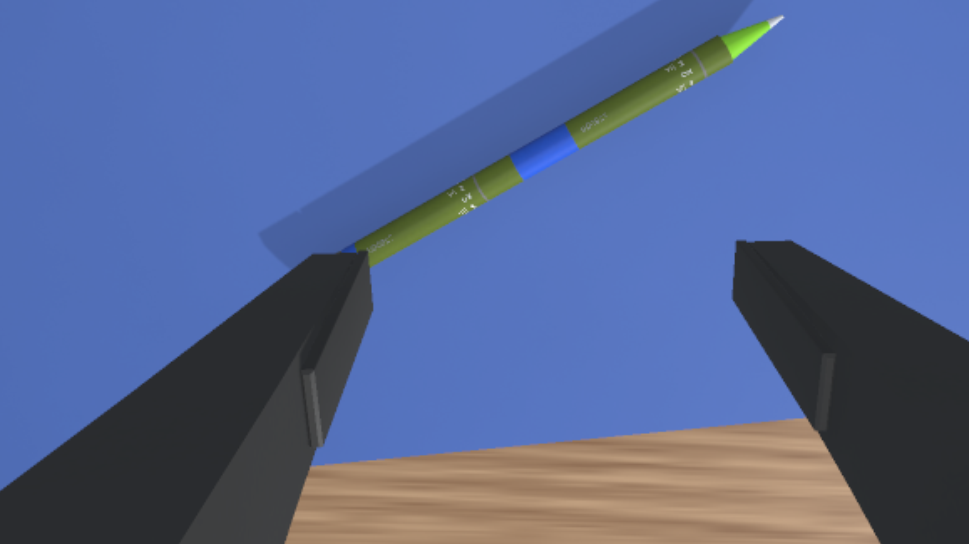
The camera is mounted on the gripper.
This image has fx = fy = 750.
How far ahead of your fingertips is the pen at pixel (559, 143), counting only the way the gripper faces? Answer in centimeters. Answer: 4 centimeters or so.
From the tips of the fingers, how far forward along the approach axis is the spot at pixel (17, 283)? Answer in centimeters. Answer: Around 5 centimeters to go.
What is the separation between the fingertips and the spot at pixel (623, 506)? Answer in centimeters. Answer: About 11 centimeters.
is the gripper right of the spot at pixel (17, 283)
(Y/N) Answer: Y
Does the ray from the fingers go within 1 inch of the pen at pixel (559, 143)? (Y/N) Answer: Y
